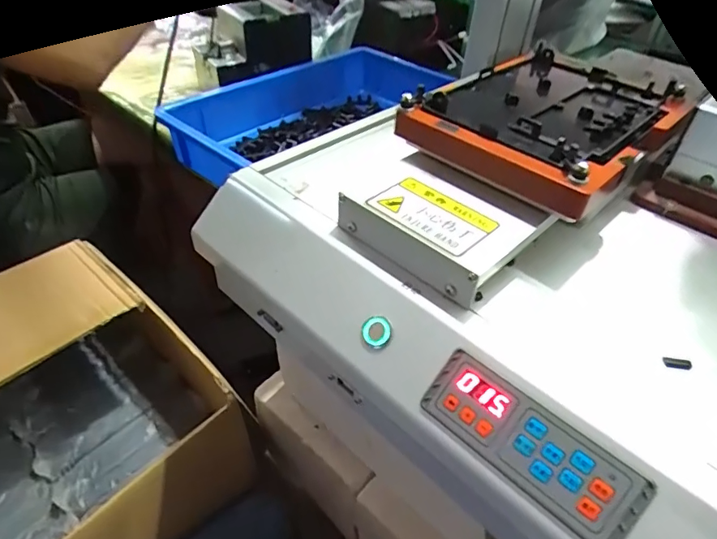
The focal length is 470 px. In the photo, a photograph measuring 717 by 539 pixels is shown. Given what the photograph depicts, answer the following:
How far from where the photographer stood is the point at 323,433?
61.4cm

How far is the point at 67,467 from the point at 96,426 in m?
0.062

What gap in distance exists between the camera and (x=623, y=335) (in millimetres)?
291

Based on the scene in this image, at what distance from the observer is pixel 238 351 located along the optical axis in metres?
1.356

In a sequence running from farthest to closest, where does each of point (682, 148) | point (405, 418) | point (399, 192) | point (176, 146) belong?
1. point (176, 146)
2. point (682, 148)
3. point (399, 192)
4. point (405, 418)

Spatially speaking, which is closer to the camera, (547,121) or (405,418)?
(405,418)

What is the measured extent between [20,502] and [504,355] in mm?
654

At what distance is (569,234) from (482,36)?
0.366 meters

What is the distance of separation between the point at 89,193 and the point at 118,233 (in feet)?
0.416

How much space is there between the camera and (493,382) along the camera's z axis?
10.69 inches

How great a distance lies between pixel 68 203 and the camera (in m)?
1.011

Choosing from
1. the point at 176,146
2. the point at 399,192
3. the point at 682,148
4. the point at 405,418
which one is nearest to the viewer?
the point at 405,418

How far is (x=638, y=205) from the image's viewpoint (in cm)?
40.0

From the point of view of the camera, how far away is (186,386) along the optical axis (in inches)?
28.21

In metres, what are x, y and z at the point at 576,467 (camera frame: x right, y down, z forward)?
(0.111, 0.101, 0.241)

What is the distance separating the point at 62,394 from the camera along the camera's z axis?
2.358 feet

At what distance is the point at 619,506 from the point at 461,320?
12.3 cm

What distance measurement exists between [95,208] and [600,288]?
1009mm

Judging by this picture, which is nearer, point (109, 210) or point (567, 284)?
point (567, 284)

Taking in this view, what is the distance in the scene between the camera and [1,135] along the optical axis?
0.833 meters

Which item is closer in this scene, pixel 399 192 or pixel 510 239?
pixel 510 239

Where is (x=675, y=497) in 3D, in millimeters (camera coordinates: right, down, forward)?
(149, 107, 223)

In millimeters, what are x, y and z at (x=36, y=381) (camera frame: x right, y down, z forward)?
(-494, 172, 723)
